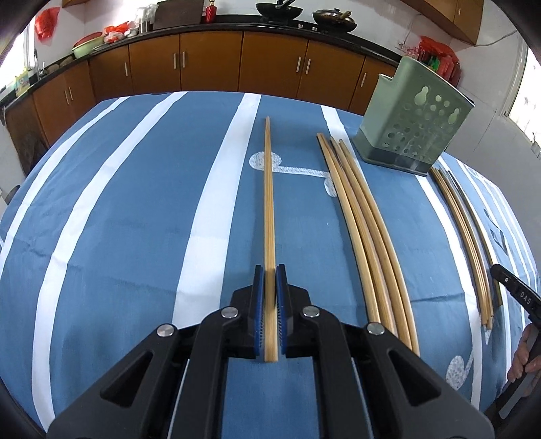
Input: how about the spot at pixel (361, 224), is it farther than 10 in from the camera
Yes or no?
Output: no
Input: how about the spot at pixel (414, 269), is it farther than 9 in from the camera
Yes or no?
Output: no
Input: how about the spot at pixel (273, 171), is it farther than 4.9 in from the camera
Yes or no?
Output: yes
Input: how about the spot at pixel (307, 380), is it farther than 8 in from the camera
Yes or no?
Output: no
